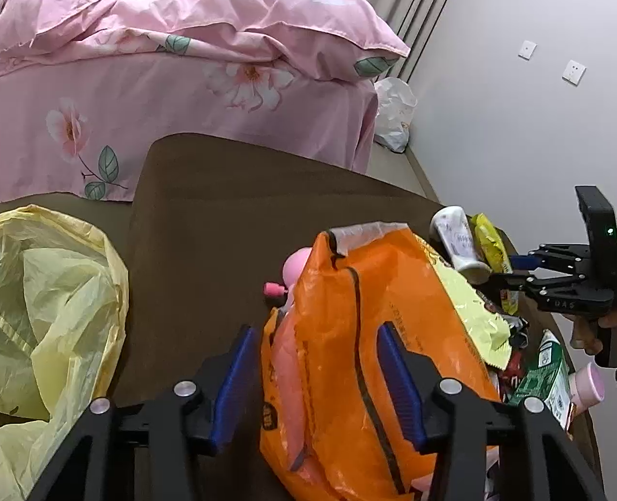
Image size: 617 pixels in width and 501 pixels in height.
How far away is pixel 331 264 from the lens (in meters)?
0.130

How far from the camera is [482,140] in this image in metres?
1.096

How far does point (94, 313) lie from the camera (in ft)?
0.414

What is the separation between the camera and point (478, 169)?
1116 mm

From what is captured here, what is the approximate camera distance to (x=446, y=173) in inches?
53.26

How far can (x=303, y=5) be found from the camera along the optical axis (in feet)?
0.890

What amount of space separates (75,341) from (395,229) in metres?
0.198

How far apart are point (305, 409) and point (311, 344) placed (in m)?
0.025

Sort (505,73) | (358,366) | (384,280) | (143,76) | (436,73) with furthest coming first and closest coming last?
(436,73)
(505,73)
(143,76)
(384,280)
(358,366)

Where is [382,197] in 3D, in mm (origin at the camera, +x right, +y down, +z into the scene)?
(87, -62, 337)

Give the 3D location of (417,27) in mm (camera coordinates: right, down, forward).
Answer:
(754, -1579, 1546)

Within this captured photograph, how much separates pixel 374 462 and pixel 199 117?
41.9cm

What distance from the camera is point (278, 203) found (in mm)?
257

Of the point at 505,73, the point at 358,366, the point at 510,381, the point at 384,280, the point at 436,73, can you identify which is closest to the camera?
the point at 358,366

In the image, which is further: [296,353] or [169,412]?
[296,353]

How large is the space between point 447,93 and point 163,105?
62.81 inches

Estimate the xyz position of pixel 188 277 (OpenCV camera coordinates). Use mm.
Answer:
(-75, 17, 175)

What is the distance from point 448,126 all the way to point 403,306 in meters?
1.565

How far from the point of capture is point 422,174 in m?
1.545

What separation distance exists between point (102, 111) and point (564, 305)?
616 mm

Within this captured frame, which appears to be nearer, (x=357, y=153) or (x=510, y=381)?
(x=510, y=381)

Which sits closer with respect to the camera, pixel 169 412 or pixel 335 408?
pixel 169 412

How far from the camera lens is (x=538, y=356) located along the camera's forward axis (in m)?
0.192
